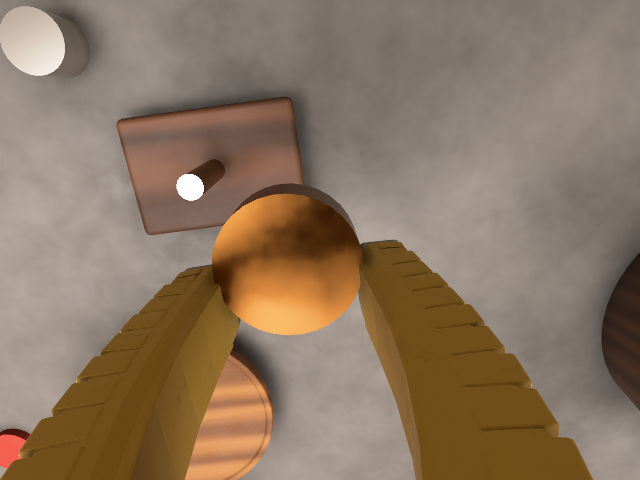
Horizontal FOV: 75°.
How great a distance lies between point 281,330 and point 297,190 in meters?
0.053

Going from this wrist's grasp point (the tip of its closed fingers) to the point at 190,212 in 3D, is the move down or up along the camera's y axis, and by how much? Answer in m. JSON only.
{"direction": "up", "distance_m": 0.041}

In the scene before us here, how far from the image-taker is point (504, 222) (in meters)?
0.361

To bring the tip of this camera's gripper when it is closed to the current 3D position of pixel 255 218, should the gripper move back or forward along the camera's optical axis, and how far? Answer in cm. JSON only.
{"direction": "back", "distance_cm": 2.4}

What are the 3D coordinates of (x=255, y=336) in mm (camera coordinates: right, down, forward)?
(-60, 90, 389)

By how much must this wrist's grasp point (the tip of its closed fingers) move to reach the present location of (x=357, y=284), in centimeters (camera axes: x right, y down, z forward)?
(2.3, -0.4, -1.6)

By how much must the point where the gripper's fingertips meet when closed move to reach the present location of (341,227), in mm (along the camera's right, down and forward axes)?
(17, -24, -23)

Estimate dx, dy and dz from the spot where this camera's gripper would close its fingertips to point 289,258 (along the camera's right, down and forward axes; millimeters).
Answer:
(-1, -13, -20)

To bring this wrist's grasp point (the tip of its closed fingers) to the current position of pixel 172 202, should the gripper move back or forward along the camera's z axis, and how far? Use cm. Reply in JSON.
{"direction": "forward", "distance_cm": 15.2}

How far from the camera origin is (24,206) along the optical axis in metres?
0.345

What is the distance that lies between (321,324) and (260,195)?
5.3 cm

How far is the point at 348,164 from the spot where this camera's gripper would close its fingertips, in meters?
0.196

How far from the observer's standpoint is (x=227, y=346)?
0.492 feet

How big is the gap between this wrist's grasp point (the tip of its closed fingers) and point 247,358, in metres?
0.245

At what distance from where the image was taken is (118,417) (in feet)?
0.278

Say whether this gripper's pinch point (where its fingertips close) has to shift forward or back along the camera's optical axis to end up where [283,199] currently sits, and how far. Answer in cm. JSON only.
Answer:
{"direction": "back", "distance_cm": 2.6}

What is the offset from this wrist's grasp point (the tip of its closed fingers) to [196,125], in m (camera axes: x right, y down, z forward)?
(-0.080, -0.103, 0.135)

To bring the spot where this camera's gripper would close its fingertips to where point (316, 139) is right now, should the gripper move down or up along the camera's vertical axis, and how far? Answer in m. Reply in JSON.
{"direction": "up", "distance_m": 0.101}

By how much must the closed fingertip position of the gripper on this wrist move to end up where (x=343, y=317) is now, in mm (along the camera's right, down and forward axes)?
(31, 52, 218)

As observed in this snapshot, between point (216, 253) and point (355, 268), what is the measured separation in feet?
0.162
